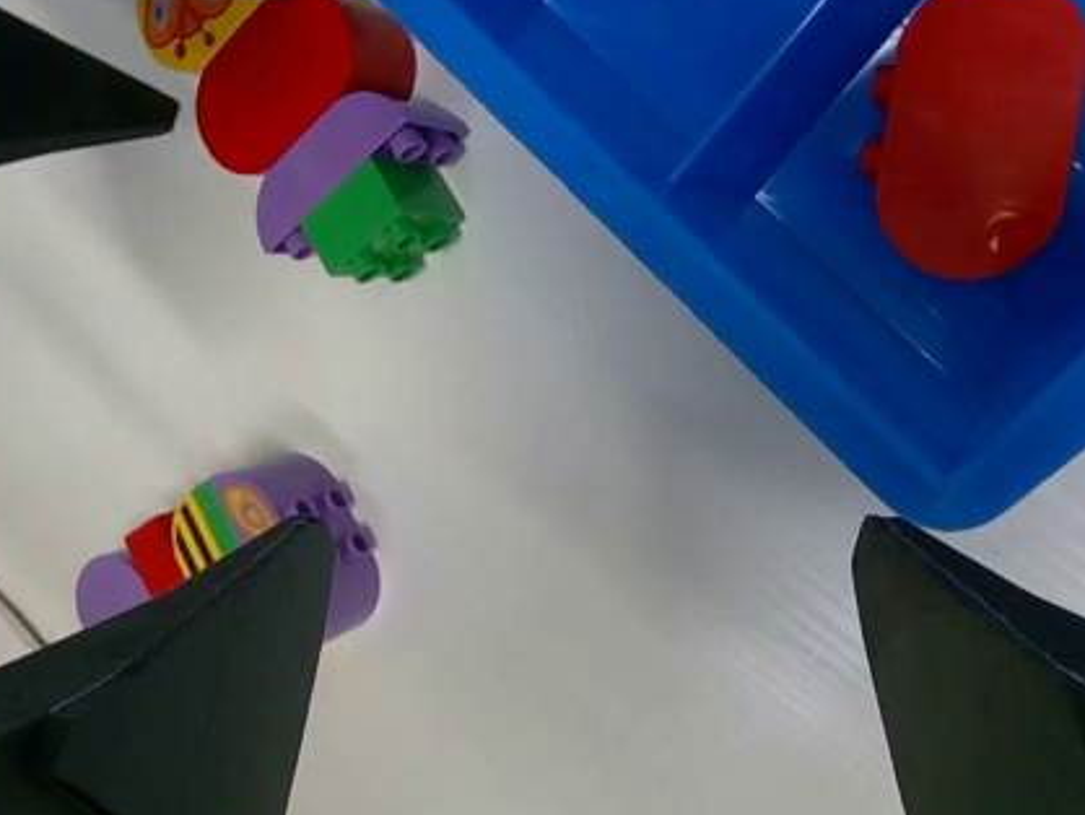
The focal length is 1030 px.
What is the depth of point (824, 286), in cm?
24.5
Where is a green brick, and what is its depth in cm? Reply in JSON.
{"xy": [390, 214], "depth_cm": 28.1}
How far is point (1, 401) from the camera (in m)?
0.405
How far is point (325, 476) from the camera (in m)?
0.335
